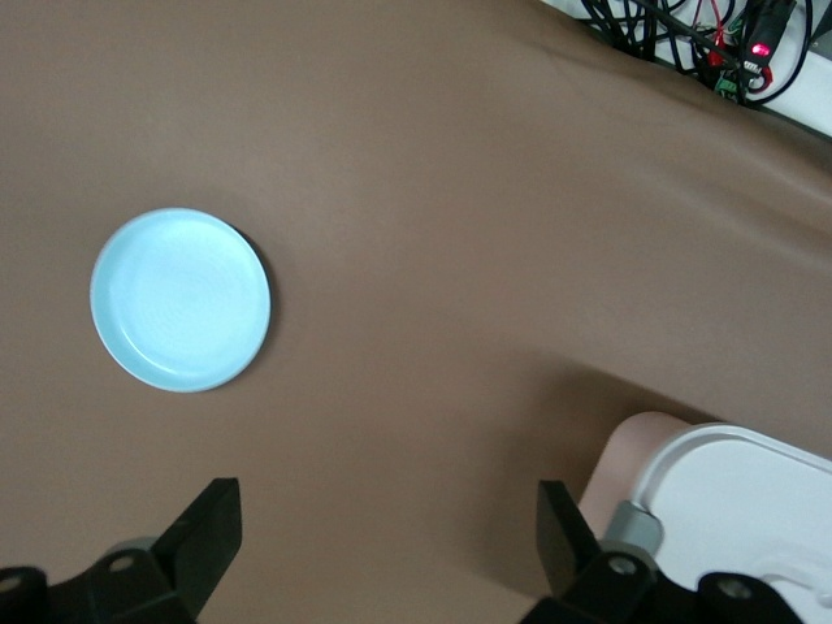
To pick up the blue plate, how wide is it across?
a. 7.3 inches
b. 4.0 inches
a. 7.3 inches
